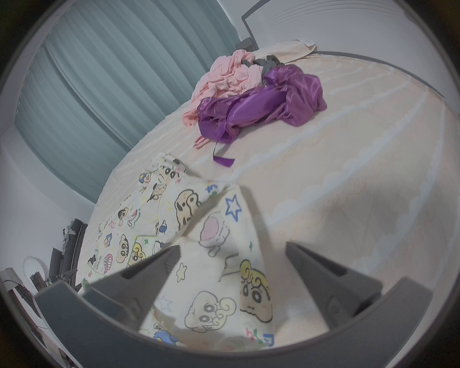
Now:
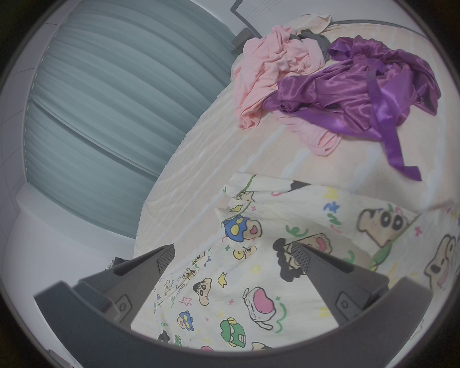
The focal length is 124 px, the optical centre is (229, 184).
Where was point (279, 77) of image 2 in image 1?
[218, 94]
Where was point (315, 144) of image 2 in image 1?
[195, 141]
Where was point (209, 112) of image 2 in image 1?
[187, 105]
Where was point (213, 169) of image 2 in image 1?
[160, 149]
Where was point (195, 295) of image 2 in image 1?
[118, 219]
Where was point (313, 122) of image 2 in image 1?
[201, 128]
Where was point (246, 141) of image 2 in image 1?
[181, 134]
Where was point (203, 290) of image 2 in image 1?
[123, 216]
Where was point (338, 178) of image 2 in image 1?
[192, 160]
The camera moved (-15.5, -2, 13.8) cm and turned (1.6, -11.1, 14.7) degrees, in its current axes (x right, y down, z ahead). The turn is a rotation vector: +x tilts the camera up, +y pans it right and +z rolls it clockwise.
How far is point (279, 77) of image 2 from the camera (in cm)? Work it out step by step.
In image 1: (218, 94)
Lens distortion: too large to triangulate
Estimated depth ~ 21.2 cm
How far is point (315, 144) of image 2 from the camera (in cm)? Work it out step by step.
In image 1: (195, 141)
Lens distortion: too large to triangulate
Estimated depth ~ 13.6 cm
